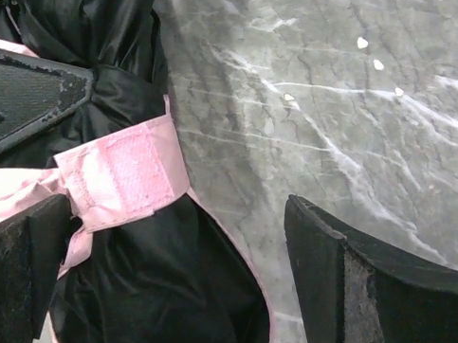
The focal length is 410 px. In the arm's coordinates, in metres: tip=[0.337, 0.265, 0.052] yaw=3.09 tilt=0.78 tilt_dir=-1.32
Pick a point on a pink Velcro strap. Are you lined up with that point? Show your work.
Pink Velcro strap: at (119, 176)
Spot straight below the gripper: (176, 205)
Offset right in the image: about -0.017 m
Offset up in the image: about 0.012 m
Image right, in the arm's axes = (cos(yaw), sin(yaw)) = (cos(3.09), sin(3.09)) = (-0.999, 0.052)
Image up, in the arm's axes = (-sin(yaw), cos(yaw)) = (-0.052, -0.999)
Move = offset right * image right + offset up * image up = -0.017 * (-0.999, 0.052) + 0.012 * (-0.052, -0.999) = (0.016, -0.013) m
Goal = tip + move = (0.337, 0.265) + (0.016, -0.013) = (0.353, 0.252) m
Length of the move = sqrt(0.016^2 + (-0.013)^2) = 0.021 m
Lined up (within 0.02 m)? 0.021 >= 0.02, so no
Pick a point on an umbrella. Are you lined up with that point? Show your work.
Umbrella: at (154, 307)
Spot straight below the gripper: (176, 205)
Offset right in the image: about -0.002 m
Offset up in the image: about -0.029 m
Image right, in the arm's axes = (cos(yaw), sin(yaw)) = (cos(3.09), sin(3.09)) = (-0.999, 0.052)
Image up, in the arm's axes = (-sin(yaw), cos(yaw)) = (-0.052, -0.999)
Move = offset right * image right + offset up * image up = -0.002 * (-0.999, 0.052) + (-0.029) * (-0.052, -0.999) = (0.004, 0.029) m
Goal = tip + move = (0.337, 0.265) + (0.004, 0.029) = (0.341, 0.294) m
Length of the move = sqrt(0.004^2 + 0.029^2) = 0.029 m
Lined up (within 0.02 m)? 0.029 >= 0.02, so no
